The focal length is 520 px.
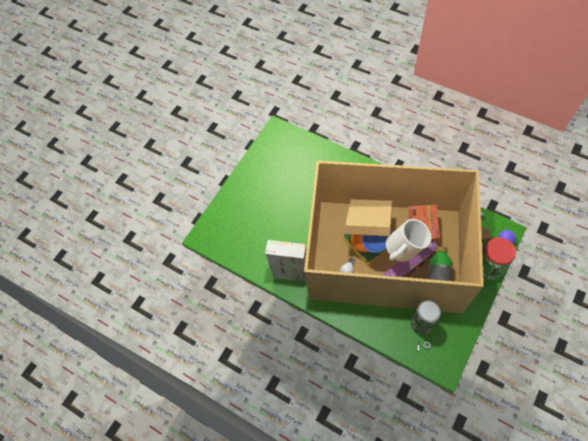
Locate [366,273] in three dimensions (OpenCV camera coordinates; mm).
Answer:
(196, 143, 1425)

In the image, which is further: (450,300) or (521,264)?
(521,264)

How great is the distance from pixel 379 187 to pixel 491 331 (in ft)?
3.768

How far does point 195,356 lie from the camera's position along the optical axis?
89.17 inches

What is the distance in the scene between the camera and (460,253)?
1406 millimetres

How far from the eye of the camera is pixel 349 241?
1.436 m

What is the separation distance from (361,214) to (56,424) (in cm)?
168.0

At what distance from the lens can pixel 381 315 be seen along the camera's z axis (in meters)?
1.375

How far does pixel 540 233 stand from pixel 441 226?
3.811 ft

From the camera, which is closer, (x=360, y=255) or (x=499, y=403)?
(x=360, y=255)

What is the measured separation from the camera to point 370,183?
1.397 meters

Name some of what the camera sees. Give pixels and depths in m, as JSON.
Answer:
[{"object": "jar", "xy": [497, 257], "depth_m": 1.291}, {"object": "box", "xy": [369, 218], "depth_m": 1.315}, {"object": "can", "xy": [425, 317], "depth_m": 1.230}]

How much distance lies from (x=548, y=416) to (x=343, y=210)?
1.293 metres

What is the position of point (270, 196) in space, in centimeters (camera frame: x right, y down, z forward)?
(-6.9, -7.2, 155.3)

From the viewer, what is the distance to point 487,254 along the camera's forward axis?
4.263 feet

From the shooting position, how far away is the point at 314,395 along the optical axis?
2.158 meters

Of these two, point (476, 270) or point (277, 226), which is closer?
point (476, 270)

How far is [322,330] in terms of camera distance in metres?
2.272
